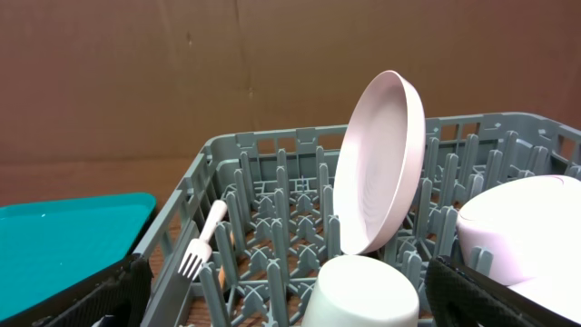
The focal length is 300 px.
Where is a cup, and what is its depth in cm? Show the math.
Position in the image: (364, 295)
Endpoints: (312, 291), (416, 291)
Apparent size = 416 − 312 = 104 px
Real size ≈ 5.8 cm
Distance = focal length × real size ÷ apparent size = 300 × 5.8 ÷ 104 = 16.7 cm
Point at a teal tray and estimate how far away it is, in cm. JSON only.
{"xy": [67, 236], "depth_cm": 42.5}
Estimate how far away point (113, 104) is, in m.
0.629
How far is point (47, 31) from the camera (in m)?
0.576
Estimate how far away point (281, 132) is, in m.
0.453
